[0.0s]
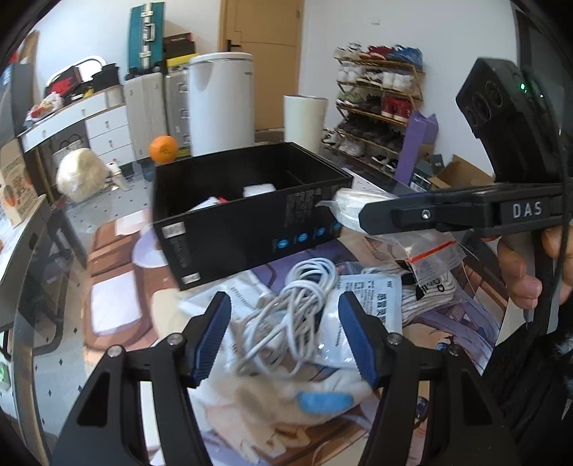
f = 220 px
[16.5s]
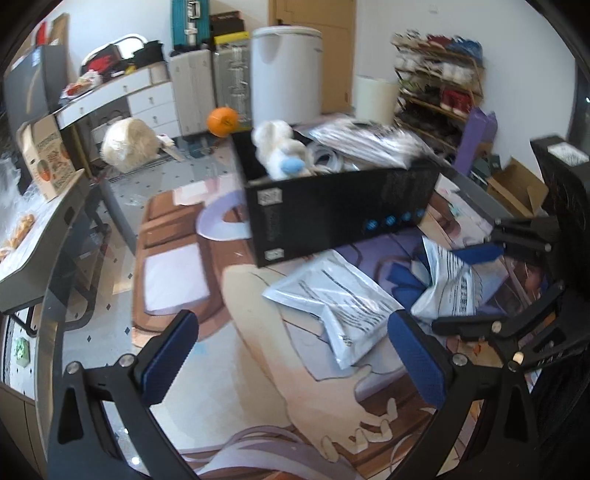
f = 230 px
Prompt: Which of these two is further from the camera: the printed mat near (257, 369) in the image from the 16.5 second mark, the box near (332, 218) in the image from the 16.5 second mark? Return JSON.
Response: {"result": "box"}

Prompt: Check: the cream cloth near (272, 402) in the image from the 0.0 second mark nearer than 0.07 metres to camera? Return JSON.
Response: {"result": false}

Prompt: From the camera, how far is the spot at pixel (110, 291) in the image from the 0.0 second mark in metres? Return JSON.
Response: {"result_m": 0.16}

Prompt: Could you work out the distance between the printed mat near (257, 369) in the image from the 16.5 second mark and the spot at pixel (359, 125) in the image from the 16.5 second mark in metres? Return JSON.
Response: {"result_m": 0.22}

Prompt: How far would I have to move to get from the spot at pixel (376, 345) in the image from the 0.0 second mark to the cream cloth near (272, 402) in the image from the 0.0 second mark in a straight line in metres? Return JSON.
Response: {"result_m": 0.09}

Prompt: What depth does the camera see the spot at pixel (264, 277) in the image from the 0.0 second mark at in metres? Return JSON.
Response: {"result_m": 0.19}

